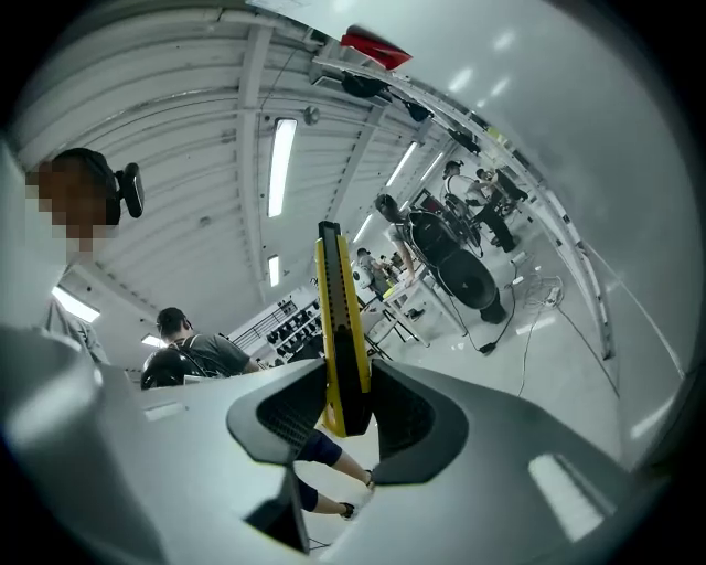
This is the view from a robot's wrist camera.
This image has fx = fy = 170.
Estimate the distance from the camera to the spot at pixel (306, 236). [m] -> 3.71 m
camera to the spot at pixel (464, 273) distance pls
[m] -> 1.10 m
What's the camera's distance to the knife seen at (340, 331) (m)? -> 0.10 m
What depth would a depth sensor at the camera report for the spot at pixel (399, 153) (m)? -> 3.38 m
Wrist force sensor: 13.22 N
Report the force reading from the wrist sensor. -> 13.22 N
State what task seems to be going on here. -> The gripper appears to be picking up or holding a utility knife.
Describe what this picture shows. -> A fisheye view shows a dark gripper around a yellow and black utility knife, with several people and work tables in a large, brightly lit room behind it.
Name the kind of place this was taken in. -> A large workshop-like indoor space
